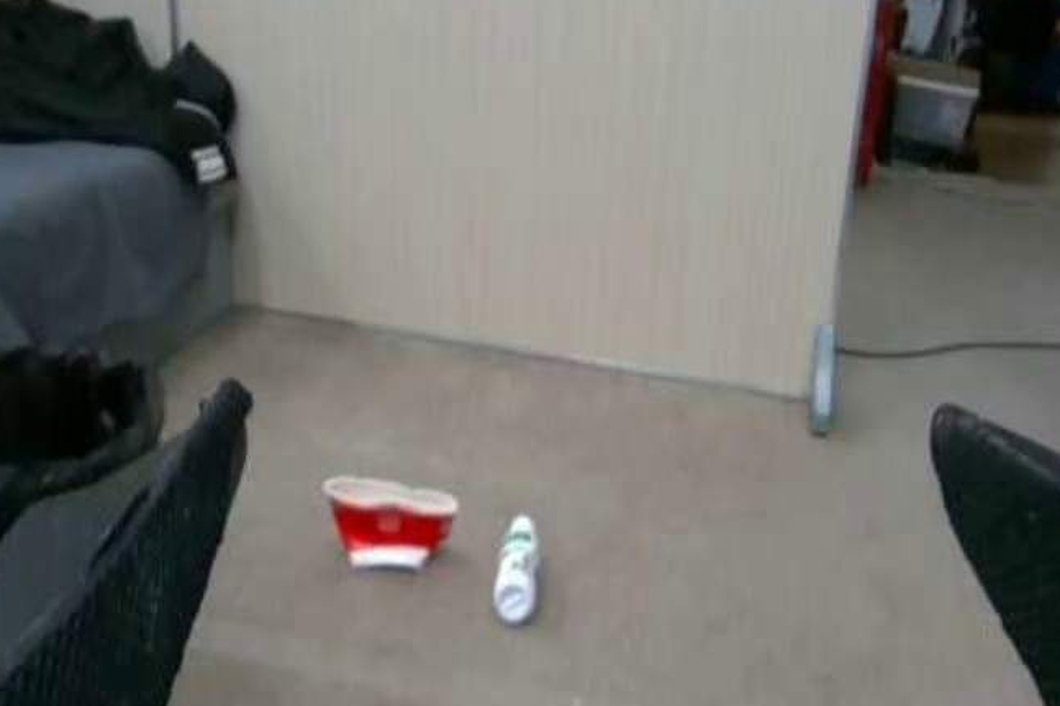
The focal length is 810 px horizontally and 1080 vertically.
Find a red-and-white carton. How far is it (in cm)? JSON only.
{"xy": [392, 523], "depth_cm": 97.1}
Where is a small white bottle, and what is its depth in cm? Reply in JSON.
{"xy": [516, 570], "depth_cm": 91.3}
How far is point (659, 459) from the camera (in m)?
1.256
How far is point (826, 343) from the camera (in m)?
1.429
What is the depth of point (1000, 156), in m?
4.342
